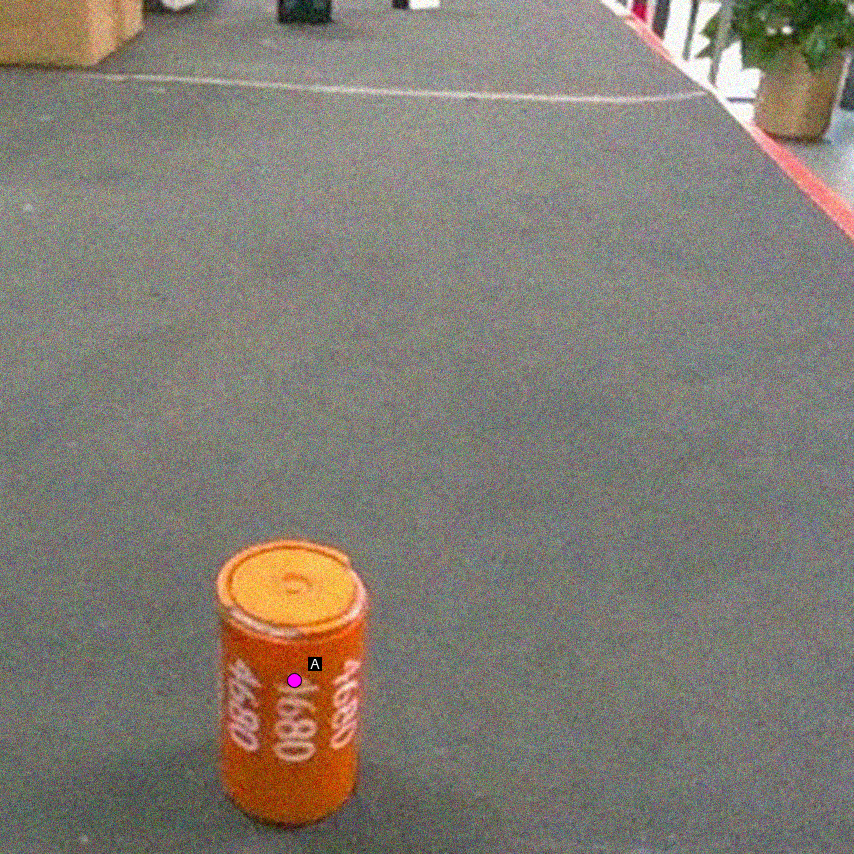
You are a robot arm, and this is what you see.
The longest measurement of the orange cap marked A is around 9.1 centimeters.
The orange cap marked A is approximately 4.2 centimeters in width.
